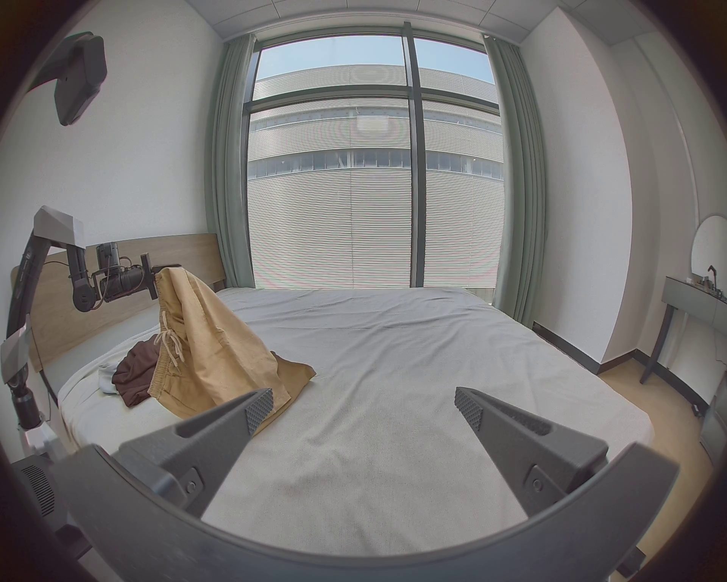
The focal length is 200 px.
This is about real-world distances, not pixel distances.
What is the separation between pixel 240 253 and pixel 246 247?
70 millimetres

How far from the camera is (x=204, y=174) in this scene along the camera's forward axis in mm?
1200

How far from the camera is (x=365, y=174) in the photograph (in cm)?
141.8

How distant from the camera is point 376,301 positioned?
1.168 metres

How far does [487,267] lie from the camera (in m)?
1.470

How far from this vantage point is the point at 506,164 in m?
1.157

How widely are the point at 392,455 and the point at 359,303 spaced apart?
0.881 metres

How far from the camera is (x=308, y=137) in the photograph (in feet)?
4.359

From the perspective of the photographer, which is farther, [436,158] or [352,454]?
[436,158]

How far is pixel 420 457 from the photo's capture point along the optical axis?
0.939ft

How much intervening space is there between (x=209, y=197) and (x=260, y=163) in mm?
509

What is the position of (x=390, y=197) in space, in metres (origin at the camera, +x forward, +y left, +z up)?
(1.469, -0.228, 0.745)

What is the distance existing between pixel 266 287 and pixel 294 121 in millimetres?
1469

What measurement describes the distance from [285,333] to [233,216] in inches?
45.13

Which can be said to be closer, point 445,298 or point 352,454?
point 352,454

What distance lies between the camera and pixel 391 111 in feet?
4.183

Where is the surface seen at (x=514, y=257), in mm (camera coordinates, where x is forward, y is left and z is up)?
(1307, -1203, 273)

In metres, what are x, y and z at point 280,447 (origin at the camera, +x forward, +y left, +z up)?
(0.313, 0.166, -0.313)

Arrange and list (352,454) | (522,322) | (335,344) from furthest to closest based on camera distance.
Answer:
(522,322) → (335,344) → (352,454)

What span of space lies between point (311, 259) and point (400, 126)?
134.8 centimetres

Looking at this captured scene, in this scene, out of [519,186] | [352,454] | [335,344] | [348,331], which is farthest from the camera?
[519,186]

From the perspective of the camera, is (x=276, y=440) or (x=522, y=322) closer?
(x=276, y=440)

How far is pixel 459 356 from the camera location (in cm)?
60.0
